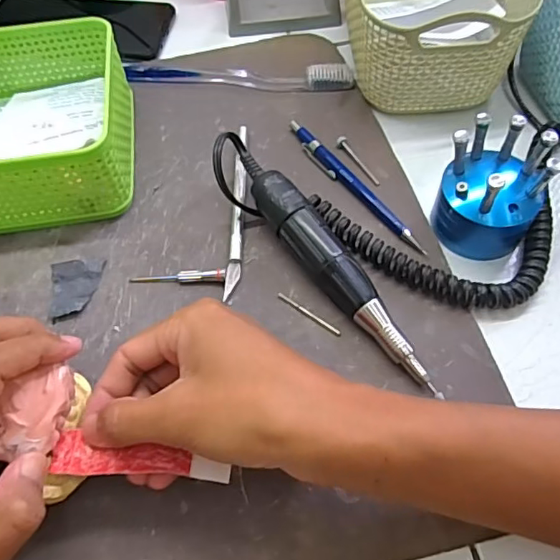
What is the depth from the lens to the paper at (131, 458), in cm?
24.7
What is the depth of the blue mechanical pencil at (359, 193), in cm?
36.3
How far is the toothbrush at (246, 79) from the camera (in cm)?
42.2
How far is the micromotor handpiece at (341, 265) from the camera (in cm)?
31.7
